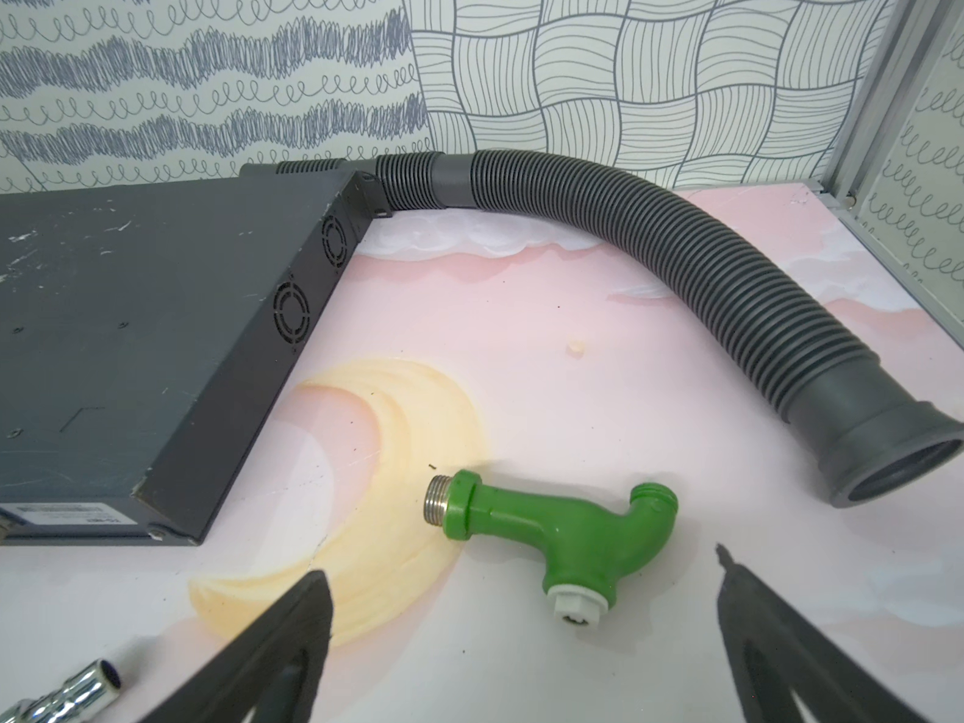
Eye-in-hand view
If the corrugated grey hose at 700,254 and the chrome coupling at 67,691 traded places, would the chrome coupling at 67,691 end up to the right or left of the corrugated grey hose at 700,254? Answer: right
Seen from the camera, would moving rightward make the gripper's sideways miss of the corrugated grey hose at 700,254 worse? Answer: no
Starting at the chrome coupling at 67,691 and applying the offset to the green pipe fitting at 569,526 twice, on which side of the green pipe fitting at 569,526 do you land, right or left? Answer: right
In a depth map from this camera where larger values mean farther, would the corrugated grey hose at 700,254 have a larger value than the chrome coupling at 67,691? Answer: yes
